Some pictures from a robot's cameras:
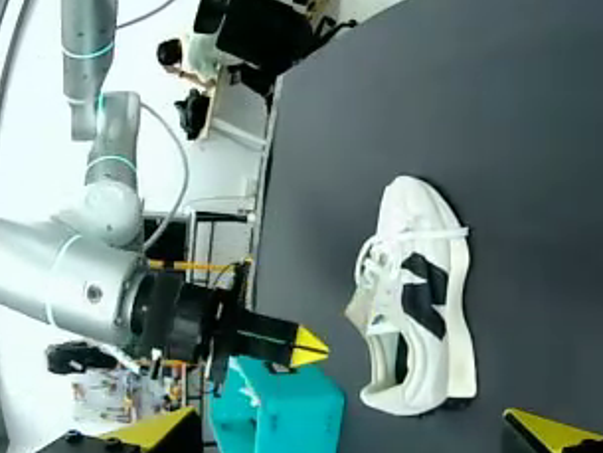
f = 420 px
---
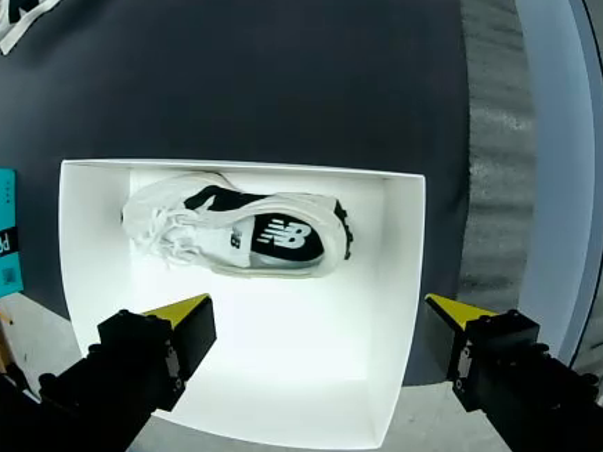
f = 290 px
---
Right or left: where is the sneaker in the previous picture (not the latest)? Right
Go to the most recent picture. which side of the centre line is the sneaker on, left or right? Left
